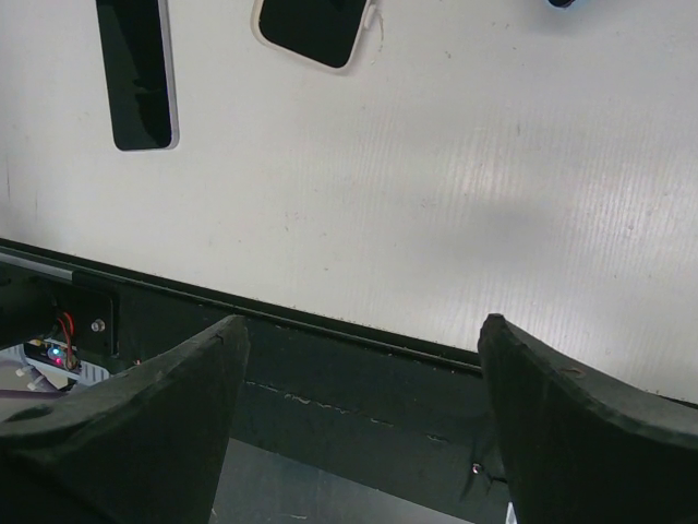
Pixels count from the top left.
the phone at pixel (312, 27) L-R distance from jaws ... 3.7cm left.
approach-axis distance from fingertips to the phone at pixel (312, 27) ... 24.4cm.
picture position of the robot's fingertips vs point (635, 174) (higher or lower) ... Lower.
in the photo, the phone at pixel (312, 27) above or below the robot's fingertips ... Above.
